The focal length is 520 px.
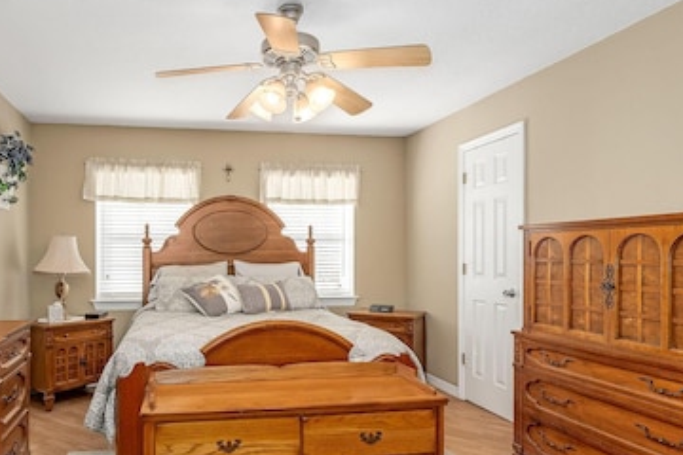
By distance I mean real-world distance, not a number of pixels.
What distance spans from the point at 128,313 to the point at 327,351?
279cm

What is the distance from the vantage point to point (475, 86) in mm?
4249

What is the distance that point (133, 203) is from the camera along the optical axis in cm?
485

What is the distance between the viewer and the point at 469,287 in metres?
4.72

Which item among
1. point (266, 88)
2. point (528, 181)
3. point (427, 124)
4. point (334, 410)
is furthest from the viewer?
point (427, 124)

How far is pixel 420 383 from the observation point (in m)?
2.74

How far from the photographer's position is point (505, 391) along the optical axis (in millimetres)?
4250

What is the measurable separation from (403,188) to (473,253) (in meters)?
1.38

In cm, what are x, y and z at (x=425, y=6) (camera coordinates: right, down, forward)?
(40, -112, 284)

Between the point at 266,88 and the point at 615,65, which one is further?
the point at 615,65

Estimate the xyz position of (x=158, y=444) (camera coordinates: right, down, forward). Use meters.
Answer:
(-0.79, 0.93, 2.08)

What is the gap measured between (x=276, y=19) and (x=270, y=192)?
10.2ft

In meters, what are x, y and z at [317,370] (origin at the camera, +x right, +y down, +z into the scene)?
(-0.14, 0.76, 2.72)

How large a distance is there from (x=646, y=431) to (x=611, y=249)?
2.70ft

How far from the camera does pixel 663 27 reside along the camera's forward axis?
315 centimetres

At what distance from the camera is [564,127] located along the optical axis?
12.4 ft

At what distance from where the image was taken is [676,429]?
237cm

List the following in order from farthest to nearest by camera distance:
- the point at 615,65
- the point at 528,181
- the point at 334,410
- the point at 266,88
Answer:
the point at 528,181 > the point at 615,65 > the point at 266,88 > the point at 334,410

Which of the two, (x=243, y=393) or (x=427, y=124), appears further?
(x=427, y=124)

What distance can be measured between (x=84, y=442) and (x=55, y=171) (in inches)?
103

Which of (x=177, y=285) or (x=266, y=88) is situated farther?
(x=177, y=285)

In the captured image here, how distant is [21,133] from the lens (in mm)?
4263

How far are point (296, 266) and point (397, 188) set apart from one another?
158 cm
